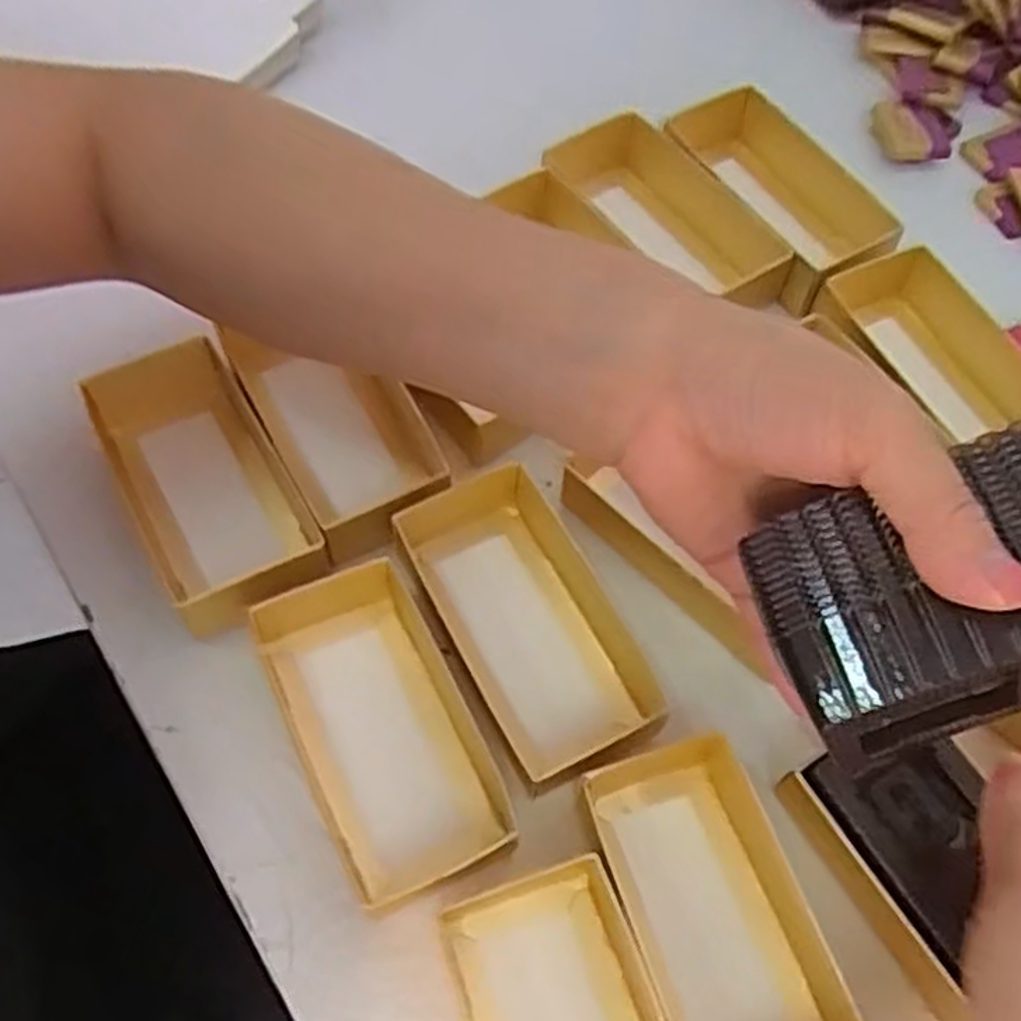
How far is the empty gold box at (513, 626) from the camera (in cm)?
35.6
